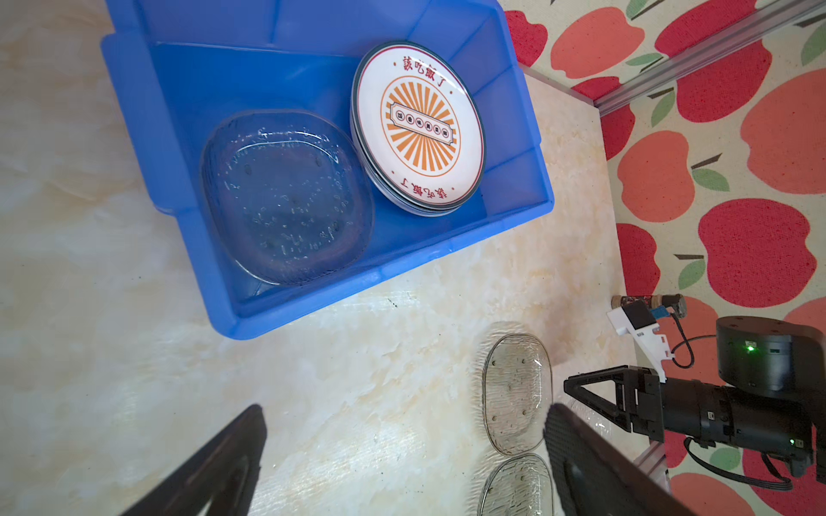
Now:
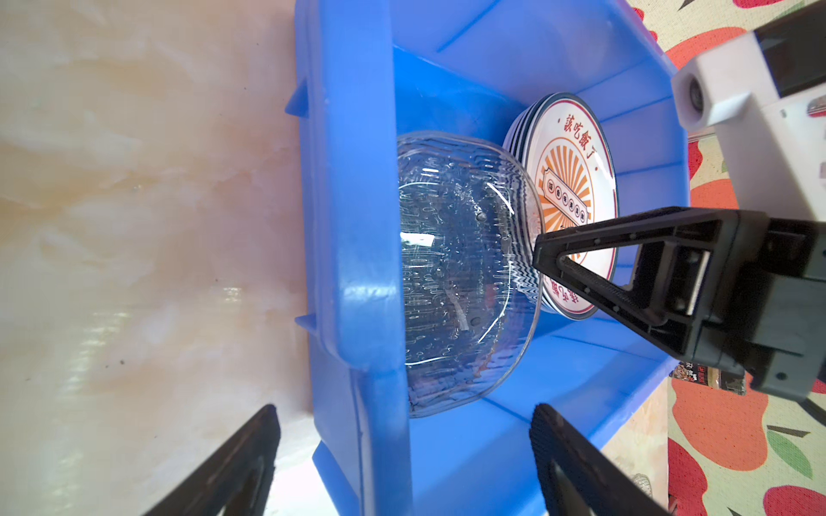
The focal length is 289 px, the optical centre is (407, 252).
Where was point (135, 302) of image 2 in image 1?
[142, 245]
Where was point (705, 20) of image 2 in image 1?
[576, 6]
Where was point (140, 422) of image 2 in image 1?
[151, 309]
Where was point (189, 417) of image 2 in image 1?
[178, 309]
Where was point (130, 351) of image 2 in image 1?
[142, 271]
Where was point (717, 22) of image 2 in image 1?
[588, 5]
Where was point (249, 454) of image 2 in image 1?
on the gripper
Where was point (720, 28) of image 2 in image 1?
[594, 9]
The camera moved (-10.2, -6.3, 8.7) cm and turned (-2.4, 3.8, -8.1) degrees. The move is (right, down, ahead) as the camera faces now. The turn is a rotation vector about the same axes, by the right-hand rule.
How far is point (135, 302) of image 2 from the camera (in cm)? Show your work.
Same point in image 1: (142, 245)
Lens distortion: small
Corrected for the turn = (142, 245) rotated by (2.4, -3.8, 8.1) degrees = (108, 191)
Shift in y = 191 − 302 = -111 px
Pixels from centre = 191 − 252 = -61 px
Depth = (focal length × move down − pixels from centre × move ahead) ÷ shift = (289 × (-6.3) − (-61) × 8.7) ÷ (-111) = (-1820.7 − (-530.7)) ÷ (-111) = -1290 ÷ (-111) = 11.6 cm
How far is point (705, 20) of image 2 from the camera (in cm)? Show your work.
Same point in image 1: (576, 6)
Lens distortion: small, but non-square pixels can throw off triangulation
Estimated depth ≈ 38.2 cm
